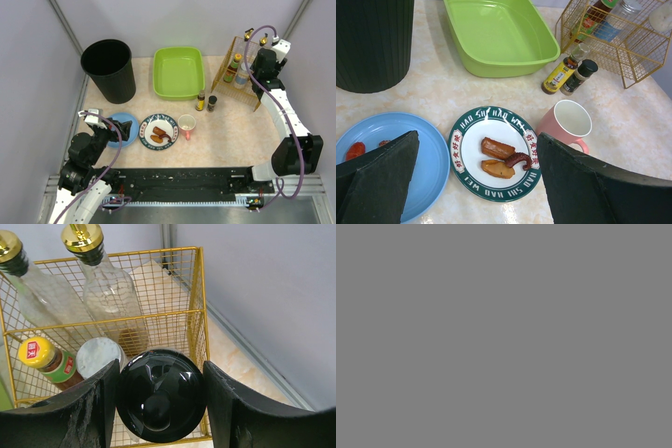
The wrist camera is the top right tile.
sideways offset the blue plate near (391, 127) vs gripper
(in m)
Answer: Roughly 0.164m left.
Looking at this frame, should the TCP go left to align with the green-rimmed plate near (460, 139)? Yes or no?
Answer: Yes
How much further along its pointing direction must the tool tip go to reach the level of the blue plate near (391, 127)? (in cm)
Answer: Roughly 14.7cm.
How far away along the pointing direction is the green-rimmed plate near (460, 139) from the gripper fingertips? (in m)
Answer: 0.142m.
